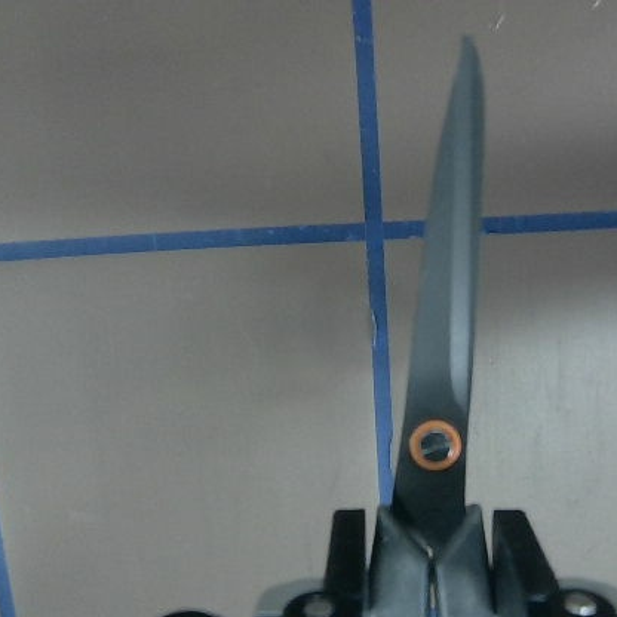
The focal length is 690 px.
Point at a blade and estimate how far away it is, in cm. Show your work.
Position in the image: (427, 497)
Edges: (427, 540), (453, 87)
Apparent span = sqrt((453 - 427)^2 + (540 - 87)^2) = 454 px
True span: about 9.9 cm
Depth = focal length * true span / apparent span = 690 * 9.9 / 454 = 15.0 cm
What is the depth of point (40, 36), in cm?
36.0
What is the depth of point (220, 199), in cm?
37.7
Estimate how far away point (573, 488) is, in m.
0.411
